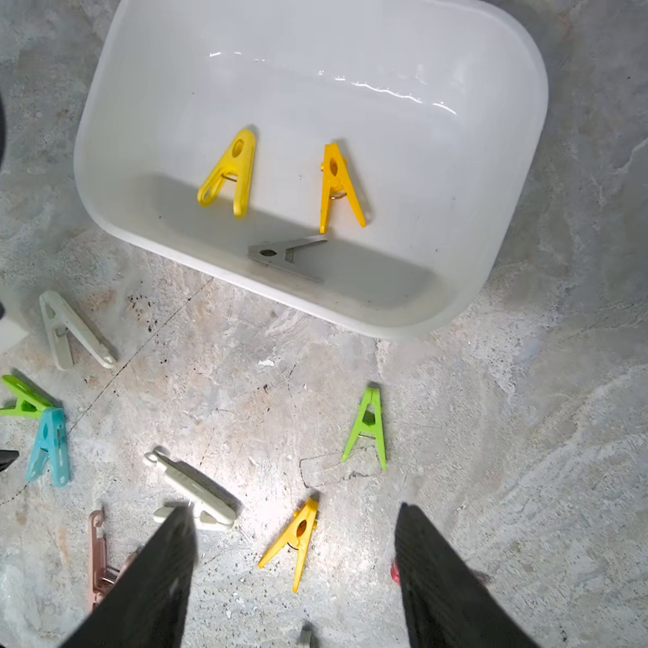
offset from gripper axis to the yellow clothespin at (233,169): left by 4.1 centimeters, up by 6.1 centimeters
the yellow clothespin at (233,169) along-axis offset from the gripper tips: 21.3 centimeters
